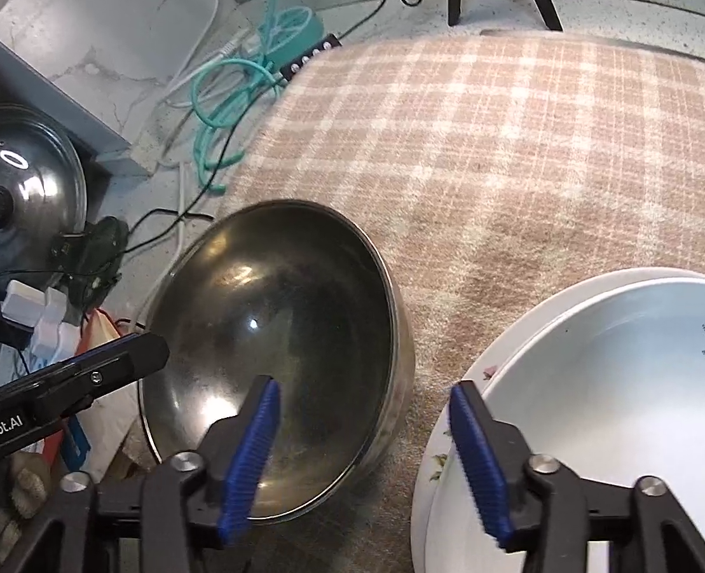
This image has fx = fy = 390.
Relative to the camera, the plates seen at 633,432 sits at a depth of twelve centimetres.
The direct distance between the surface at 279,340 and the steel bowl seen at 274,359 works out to one centimetre.
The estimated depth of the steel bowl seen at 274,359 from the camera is nineteen centimetres.
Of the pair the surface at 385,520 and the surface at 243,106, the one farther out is the surface at 243,106.
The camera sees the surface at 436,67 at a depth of twenty-seven centimetres.
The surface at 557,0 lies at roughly twenty-nine centimetres from the camera.
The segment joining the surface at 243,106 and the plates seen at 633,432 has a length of forty-six centimetres.
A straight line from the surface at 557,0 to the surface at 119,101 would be fifty-three centimetres long.
